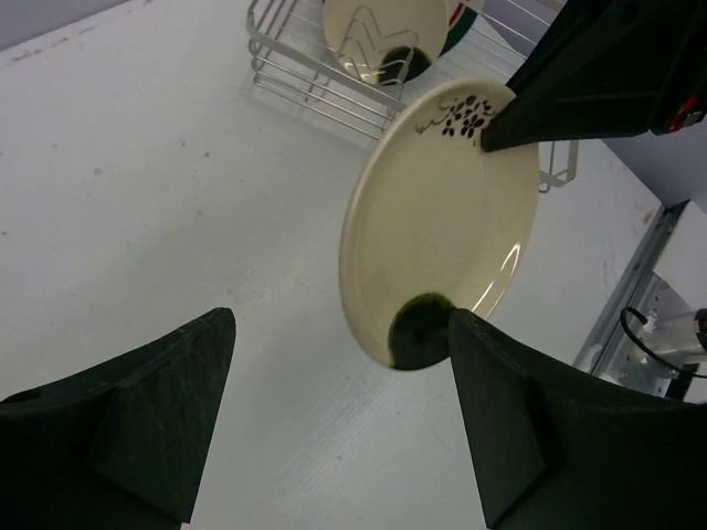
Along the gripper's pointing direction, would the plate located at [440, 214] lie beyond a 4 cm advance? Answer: yes
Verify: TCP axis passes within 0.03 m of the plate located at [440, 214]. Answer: no
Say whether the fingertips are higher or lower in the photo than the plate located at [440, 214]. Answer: lower
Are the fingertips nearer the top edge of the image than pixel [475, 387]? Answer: yes
